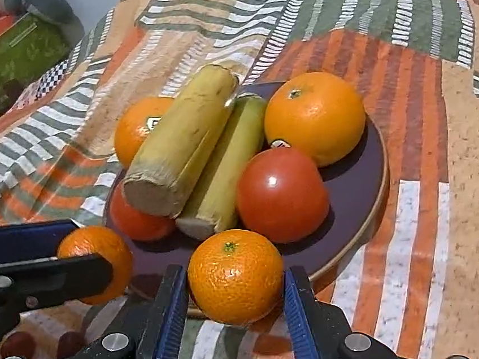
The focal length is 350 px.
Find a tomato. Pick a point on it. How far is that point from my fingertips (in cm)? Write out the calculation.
Where the fingertips would meet: pixel (235, 288), depth ≈ 12.9 cm
Tomato: pixel (282, 193), depth ≈ 16.6 cm
Ahead = object depth − fingertip depth = 16.6 − 12.9 = 3.7 cm
Right of the fingertips ≈ 2.3 cm
Down from the fingertips ≈ -3.6 cm
Straight-line distance = √(ahead² + right² + down²) = √(3.7² + 2.3² + (-3.6)²) = 5.7 cm
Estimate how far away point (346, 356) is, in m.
0.07
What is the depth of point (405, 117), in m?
0.22
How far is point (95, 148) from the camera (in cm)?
32.7
